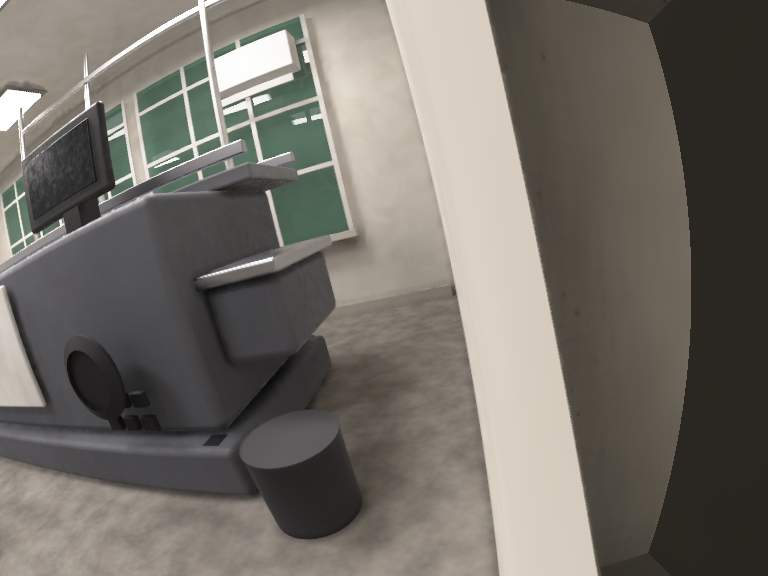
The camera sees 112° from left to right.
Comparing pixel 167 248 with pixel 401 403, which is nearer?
pixel 167 248

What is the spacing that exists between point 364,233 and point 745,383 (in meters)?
4.22

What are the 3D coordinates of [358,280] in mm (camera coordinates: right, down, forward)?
(-286, -84, 4377)

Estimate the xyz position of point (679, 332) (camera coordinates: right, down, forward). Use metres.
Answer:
(0.113, 0.017, 0.119)

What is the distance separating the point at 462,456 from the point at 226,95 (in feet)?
14.12

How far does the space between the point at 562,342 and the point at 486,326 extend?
0.28 meters

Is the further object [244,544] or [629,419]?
[244,544]

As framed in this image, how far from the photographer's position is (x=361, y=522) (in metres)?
1.32

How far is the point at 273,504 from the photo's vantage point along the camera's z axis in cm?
125.6

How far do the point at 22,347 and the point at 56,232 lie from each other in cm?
100.3

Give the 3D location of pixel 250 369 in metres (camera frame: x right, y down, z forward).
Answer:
(-0.727, 0.444, 2.017)

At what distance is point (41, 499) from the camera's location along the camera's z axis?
5.127ft

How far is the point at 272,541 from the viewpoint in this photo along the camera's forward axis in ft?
4.19

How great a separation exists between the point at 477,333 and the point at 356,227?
4.18 metres

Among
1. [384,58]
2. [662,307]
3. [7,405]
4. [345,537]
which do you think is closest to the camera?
[662,307]

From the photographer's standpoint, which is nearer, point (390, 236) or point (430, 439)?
point (430, 439)

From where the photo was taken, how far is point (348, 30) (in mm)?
3715

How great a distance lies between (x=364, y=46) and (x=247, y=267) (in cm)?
335.7

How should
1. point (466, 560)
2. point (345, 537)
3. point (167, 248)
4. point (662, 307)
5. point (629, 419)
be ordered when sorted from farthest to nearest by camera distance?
point (167, 248) > point (345, 537) > point (466, 560) > point (629, 419) > point (662, 307)

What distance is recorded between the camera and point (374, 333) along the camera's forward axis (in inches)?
142.67

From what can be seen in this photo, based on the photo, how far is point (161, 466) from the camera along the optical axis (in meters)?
1.62

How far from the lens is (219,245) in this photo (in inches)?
76.66

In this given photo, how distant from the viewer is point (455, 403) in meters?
2.07
